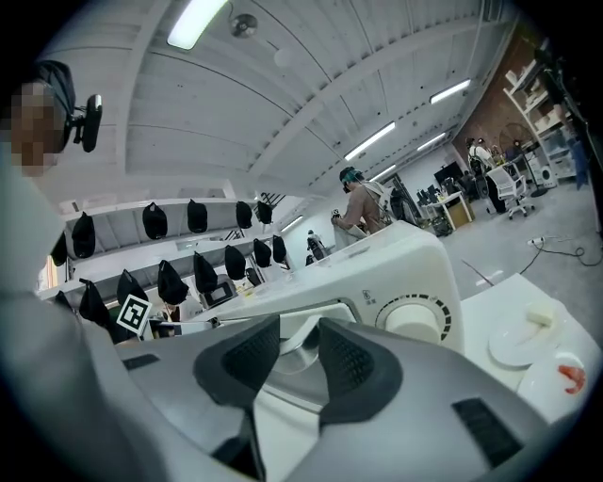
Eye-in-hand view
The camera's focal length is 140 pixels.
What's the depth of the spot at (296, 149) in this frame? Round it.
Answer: roughly 2.3 meters
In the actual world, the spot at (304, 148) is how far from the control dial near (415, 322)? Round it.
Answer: roughly 3.0 meters
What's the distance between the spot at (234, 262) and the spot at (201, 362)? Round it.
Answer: roughly 1.0 meters
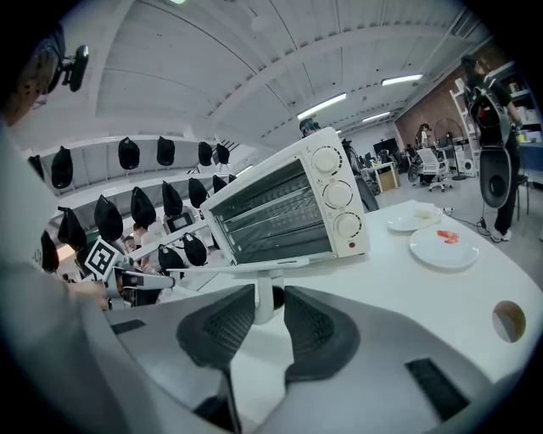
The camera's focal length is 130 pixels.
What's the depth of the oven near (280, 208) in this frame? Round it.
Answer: roughly 0.3 meters
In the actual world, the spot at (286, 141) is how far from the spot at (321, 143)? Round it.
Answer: roughly 5.1 meters
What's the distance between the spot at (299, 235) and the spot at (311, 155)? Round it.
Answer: roughly 0.2 meters
